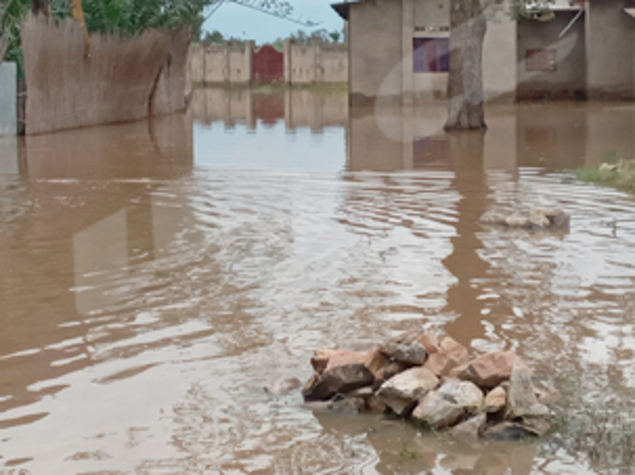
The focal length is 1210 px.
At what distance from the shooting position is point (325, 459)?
481 centimetres

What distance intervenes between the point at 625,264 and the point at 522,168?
24.3ft

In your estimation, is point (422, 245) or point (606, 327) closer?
point (606, 327)

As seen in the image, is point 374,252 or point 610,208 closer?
point 374,252

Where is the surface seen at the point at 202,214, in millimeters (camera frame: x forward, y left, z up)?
(11808, 1123, 227)

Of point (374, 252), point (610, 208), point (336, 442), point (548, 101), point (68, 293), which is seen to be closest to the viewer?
point (336, 442)

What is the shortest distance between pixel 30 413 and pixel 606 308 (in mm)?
3633

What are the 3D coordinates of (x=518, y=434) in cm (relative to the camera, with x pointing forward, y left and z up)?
(503, -82, -81)

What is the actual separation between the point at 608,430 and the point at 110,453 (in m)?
2.03

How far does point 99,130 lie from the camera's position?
78.5 feet

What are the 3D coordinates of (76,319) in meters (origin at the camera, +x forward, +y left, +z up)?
(7.17, 1.42, -0.48)

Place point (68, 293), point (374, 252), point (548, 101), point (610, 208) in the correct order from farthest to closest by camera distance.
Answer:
1. point (548, 101)
2. point (610, 208)
3. point (374, 252)
4. point (68, 293)

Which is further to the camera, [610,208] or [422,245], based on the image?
[610,208]

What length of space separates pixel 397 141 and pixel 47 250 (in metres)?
12.3

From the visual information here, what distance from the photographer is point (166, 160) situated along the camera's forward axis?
17.8 m

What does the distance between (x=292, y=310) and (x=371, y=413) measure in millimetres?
2119

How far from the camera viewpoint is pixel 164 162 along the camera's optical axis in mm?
17473

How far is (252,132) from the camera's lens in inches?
950

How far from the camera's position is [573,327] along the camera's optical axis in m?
6.90

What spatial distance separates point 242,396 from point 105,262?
3.72 metres

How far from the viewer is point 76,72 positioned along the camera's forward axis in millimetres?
23559

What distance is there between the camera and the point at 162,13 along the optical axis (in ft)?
88.2

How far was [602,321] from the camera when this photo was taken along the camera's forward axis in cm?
704
